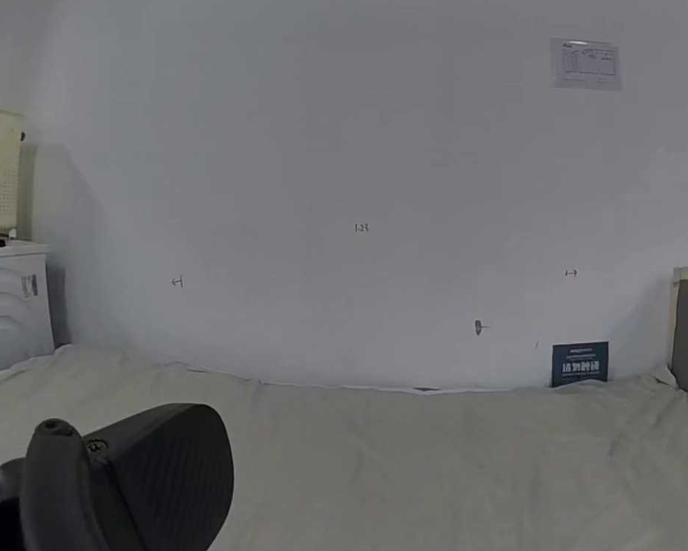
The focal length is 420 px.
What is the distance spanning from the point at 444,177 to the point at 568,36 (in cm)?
58.7

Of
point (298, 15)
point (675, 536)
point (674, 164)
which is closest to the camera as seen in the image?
point (675, 536)

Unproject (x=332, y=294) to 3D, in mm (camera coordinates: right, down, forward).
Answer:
(-34, 56, 1254)

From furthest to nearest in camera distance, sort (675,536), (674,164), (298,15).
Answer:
1. (298,15)
2. (674,164)
3. (675,536)

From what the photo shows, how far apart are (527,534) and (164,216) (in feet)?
4.414

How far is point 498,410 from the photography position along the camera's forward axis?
3.221ft

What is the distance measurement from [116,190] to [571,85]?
5.193 ft

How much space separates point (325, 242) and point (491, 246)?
0.480 meters

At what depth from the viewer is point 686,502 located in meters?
0.462

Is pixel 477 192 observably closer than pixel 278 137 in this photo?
Yes

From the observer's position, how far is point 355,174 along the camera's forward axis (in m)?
1.196

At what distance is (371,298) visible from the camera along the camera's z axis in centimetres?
122.6

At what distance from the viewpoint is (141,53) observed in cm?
135.7

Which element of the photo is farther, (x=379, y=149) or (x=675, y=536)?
(x=379, y=149)

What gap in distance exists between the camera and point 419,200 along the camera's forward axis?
1.157 meters

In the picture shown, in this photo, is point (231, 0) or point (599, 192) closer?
point (599, 192)

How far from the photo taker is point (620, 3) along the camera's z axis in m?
0.909

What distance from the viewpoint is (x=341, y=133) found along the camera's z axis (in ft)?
3.912

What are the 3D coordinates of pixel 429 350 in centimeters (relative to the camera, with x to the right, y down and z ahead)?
(23.8, 21.9, 120.2)

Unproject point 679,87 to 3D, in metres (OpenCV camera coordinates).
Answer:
(1.003, -0.559, 0.899)

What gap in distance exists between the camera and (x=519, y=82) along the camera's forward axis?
3.408 feet

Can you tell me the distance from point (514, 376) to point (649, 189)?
69.2cm

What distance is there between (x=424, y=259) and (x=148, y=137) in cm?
104.2
